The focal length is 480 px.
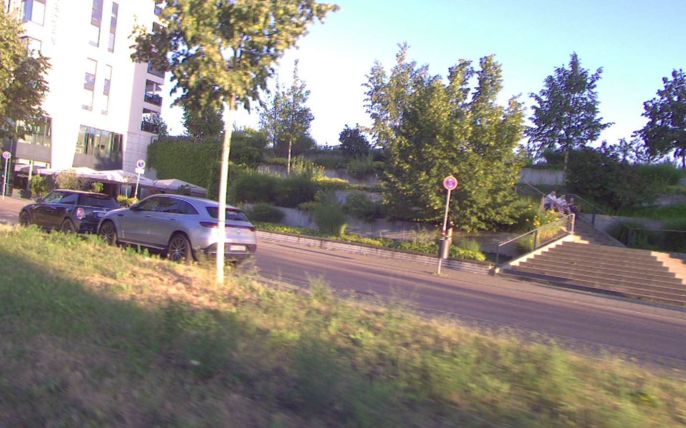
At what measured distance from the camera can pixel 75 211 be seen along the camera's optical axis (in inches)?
548

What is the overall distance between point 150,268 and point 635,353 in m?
8.55

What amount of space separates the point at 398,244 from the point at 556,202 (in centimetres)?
774

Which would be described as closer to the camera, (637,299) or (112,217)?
(112,217)

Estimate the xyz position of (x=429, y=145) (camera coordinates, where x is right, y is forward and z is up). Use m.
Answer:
(3.27, 18.13, 2.49)

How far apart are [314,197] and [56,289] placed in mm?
18036

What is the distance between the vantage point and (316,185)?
27.2 metres

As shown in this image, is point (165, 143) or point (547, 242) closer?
point (547, 242)

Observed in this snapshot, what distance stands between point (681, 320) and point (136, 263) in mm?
12954

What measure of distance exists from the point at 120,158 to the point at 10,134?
1639 inches

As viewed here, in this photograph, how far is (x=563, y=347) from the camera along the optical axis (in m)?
7.23

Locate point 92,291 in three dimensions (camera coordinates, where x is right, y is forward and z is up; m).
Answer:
(-3.48, 6.72, -1.04)

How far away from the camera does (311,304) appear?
291 inches

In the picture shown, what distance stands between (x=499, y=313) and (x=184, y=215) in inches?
295

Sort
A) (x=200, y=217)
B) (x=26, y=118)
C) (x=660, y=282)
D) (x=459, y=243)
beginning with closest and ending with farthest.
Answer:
(x=200, y=217), (x=26, y=118), (x=660, y=282), (x=459, y=243)

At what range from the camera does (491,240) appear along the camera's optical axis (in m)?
20.1

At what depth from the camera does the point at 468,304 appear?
10.9 meters

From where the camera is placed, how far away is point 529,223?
19.8m

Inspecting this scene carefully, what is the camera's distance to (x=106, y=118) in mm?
46210

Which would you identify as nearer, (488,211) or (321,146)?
(488,211)

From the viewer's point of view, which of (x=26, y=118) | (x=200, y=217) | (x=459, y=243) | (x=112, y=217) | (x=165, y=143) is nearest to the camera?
(x=200, y=217)

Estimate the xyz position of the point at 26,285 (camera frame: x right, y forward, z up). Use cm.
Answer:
(-422, 648, -92)

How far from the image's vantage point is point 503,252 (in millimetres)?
19802
